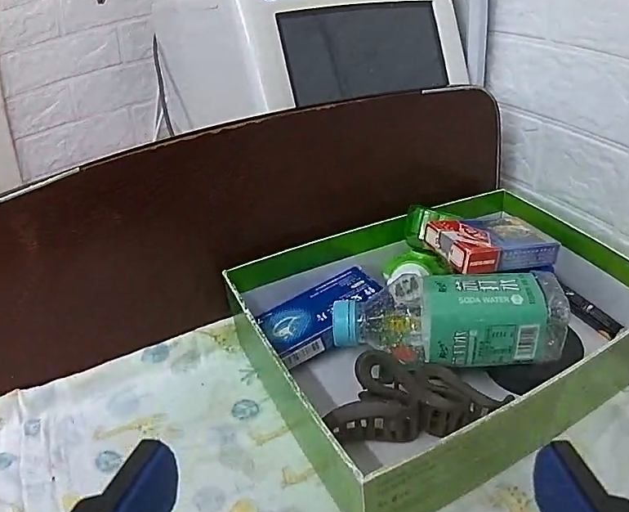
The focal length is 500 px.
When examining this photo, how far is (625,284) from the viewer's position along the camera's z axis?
1.134ft

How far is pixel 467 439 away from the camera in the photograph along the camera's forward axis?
22.7cm

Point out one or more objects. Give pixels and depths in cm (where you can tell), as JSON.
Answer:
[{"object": "soda water bottle", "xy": [462, 321]}, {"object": "green box", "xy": [491, 455], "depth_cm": 24.8}]

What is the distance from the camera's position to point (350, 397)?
1.110ft

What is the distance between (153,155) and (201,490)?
22.0cm

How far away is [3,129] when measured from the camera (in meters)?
0.701

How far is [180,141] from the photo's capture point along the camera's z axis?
0.331 m

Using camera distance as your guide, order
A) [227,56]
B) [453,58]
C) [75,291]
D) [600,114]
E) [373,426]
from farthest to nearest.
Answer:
[453,58] → [227,56] → [600,114] → [75,291] → [373,426]

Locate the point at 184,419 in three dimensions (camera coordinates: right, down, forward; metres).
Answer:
(-0.095, 0.114, 0.337)

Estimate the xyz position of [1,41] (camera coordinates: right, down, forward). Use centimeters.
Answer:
(-50.9, -35.7, 64.0)

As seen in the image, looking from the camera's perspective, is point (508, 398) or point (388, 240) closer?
point (508, 398)

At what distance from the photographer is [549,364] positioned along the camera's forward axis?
0.317m

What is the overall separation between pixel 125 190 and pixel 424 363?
23.2cm

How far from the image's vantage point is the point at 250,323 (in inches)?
12.49

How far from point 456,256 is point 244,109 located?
21.8 centimetres

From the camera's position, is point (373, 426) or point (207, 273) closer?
point (373, 426)

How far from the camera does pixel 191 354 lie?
0.384m

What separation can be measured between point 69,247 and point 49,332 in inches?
2.73
